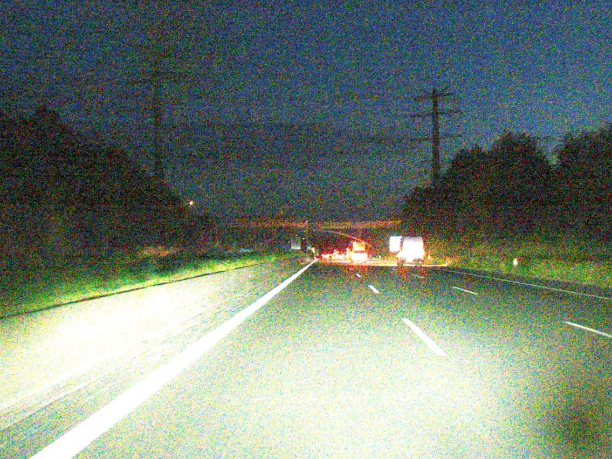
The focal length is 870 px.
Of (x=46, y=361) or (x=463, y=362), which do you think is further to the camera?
(x=463, y=362)

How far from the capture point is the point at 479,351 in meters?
13.4

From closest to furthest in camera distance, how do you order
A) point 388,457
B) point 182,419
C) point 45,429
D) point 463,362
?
point 388,457 → point 45,429 → point 182,419 → point 463,362

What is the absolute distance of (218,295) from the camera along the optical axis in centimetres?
2450

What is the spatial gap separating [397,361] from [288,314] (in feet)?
29.5

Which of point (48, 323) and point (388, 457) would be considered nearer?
point (388, 457)

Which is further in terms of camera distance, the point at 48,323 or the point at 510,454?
the point at 48,323

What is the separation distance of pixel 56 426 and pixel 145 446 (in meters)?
1.26

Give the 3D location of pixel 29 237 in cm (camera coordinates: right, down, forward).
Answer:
(-2321, 64, 7460)

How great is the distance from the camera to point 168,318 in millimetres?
16985

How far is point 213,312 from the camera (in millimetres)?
21670

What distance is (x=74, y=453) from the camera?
674 centimetres

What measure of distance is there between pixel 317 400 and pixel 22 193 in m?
69.8

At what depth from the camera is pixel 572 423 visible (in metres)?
7.82

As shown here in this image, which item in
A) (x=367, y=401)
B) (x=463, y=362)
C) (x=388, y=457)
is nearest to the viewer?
(x=388, y=457)

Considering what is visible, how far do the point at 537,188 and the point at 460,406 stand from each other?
72.4 m

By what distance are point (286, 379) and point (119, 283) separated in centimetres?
452

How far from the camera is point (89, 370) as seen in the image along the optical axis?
11.1m

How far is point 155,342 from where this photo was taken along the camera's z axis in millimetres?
14704

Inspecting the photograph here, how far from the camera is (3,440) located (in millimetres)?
7316

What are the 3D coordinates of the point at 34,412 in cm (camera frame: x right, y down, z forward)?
(-258, 167, 843)

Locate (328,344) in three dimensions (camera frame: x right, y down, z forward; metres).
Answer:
(0.37, 1.81, 14.31)

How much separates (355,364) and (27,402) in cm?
453
